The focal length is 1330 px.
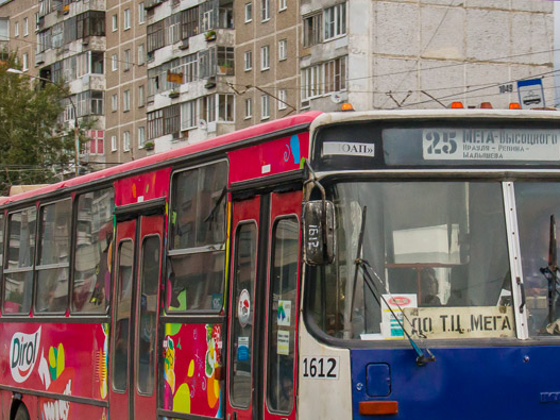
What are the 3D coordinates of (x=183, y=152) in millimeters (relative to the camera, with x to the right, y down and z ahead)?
(-639, -380, 8846)

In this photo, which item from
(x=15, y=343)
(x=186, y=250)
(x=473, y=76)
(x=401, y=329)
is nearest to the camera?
(x=401, y=329)

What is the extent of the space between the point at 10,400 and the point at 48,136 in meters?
54.2

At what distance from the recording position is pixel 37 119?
65.3m

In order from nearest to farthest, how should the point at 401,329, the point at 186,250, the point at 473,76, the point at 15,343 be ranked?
the point at 401,329, the point at 186,250, the point at 15,343, the point at 473,76

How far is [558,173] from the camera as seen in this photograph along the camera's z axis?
7025 millimetres

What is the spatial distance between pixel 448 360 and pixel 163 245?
3026 mm

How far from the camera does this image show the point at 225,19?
63225 mm

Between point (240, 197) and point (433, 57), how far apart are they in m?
46.1

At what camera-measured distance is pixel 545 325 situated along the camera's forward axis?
266 inches

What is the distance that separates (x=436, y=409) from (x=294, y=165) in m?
1.52

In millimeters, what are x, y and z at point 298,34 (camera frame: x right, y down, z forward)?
(790, -7635, 57897)

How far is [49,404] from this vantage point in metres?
11.4

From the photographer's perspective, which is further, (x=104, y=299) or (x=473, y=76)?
(x=473, y=76)

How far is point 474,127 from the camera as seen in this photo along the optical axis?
7.02 metres

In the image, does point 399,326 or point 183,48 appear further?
point 183,48

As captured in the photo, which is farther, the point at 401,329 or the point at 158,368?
the point at 158,368

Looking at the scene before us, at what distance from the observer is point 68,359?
10867mm

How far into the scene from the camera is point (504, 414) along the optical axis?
6588 millimetres

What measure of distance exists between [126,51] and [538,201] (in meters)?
68.4

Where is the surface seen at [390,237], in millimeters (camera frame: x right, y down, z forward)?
(559, 140, 6713)

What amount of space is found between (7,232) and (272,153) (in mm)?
6296

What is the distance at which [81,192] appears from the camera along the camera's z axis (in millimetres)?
10945
